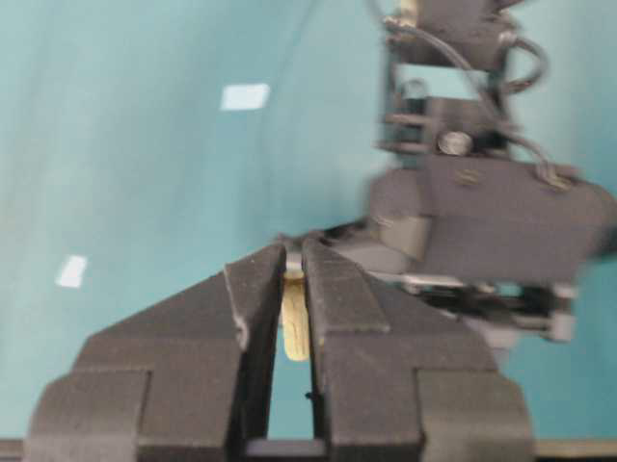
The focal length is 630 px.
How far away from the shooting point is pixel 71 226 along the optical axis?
1.232 ft

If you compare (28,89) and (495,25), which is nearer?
(495,25)

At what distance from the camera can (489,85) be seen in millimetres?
295

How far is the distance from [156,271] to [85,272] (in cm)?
4.1

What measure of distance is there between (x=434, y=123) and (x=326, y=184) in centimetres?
12.7

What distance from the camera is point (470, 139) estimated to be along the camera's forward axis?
276mm

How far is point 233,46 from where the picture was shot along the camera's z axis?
0.426 metres

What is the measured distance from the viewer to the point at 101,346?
0.079m

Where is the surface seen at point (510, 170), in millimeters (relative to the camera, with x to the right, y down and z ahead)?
(71, -24, 216)

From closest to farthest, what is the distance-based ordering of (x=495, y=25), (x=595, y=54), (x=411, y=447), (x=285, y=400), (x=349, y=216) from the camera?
1. (x=411, y=447)
2. (x=495, y=25)
3. (x=285, y=400)
4. (x=349, y=216)
5. (x=595, y=54)

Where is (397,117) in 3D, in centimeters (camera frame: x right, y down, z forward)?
(4.3, -5.6, 28.7)

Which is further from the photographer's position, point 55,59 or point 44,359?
point 55,59

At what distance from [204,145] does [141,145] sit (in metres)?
0.040

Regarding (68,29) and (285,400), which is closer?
(285,400)

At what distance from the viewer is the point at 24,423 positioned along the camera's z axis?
335 millimetres

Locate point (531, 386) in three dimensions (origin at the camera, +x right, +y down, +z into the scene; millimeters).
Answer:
(130, 84, 359)

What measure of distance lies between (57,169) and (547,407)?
32.4cm

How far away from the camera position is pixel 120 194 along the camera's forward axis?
1.262 feet

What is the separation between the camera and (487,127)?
0.277 meters

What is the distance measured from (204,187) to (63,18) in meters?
0.160

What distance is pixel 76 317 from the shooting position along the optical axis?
35.7 centimetres

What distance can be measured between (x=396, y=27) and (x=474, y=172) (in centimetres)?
10.7

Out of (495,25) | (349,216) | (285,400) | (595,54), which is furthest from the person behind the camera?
(595,54)
